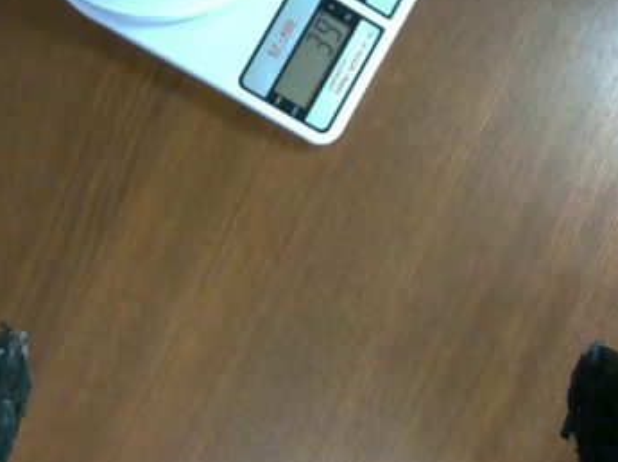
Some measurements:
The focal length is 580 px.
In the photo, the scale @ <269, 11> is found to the left of the gripper.
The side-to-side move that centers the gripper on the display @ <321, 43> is 0.7 cm right.
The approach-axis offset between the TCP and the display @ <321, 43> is 24.5 cm.
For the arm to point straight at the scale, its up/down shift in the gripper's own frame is 1.0 cm up.
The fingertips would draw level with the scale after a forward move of 24.8 cm.
